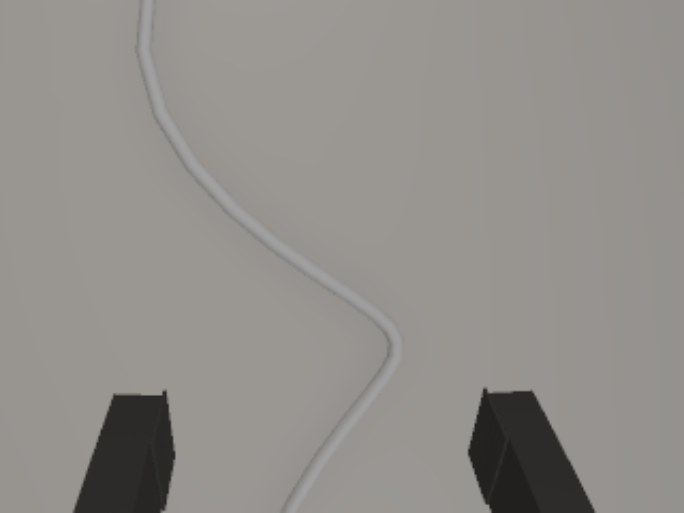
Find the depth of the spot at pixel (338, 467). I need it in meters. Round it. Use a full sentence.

The range from the camera to the spot at pixel (338, 467) is 0.18 m.

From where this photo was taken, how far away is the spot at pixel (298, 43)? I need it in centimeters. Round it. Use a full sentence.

Relative to the camera, the spot at pixel (298, 43) sits at a depth of 17 cm.

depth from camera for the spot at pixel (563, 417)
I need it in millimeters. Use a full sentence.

The range from the camera to the spot at pixel (563, 417) is 202 mm.

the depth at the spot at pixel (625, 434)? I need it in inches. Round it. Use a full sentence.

In this image, the depth of the spot at pixel (625, 434) is roughly 8 in.

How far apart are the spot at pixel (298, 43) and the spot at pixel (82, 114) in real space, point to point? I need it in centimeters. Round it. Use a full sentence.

The distance of the spot at pixel (298, 43) from the spot at pixel (82, 114) is about 7 cm.

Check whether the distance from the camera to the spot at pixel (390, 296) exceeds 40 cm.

No.

